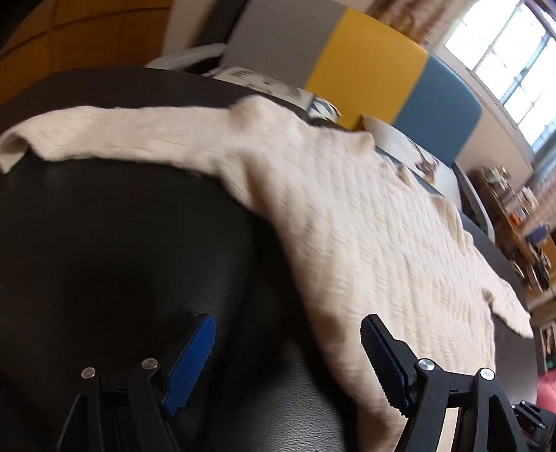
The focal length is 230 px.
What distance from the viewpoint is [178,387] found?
0.06m

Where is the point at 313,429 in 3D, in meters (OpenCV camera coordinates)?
(0.020, 0.119, 0.097)

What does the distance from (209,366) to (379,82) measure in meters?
1.01

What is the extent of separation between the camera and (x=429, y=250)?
9.50 inches

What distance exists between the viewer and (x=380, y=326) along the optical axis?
9.5cm

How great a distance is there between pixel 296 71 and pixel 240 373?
3.188ft

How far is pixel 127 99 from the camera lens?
28.1cm

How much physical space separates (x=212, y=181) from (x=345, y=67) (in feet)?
2.81

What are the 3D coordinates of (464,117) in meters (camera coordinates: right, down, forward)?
(0.829, -0.529, 0.721)

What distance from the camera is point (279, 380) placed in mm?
115

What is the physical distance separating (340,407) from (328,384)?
1.9 centimetres

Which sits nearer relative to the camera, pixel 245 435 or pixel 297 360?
pixel 245 435

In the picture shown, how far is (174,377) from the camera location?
0.06 m

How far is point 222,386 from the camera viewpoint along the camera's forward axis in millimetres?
104

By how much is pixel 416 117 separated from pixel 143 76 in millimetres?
967

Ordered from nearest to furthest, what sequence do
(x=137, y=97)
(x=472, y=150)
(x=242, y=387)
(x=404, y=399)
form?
(x=404, y=399) < (x=242, y=387) < (x=137, y=97) < (x=472, y=150)

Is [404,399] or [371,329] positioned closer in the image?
[404,399]

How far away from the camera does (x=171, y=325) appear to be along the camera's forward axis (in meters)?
0.12

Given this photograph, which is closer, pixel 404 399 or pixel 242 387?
pixel 404 399

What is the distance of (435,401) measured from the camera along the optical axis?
4.3 cm

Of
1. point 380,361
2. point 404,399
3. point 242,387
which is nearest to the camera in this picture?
point 404,399

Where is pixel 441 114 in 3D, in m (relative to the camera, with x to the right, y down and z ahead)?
(0.696, -0.514, 0.745)

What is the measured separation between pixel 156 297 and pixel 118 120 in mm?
237
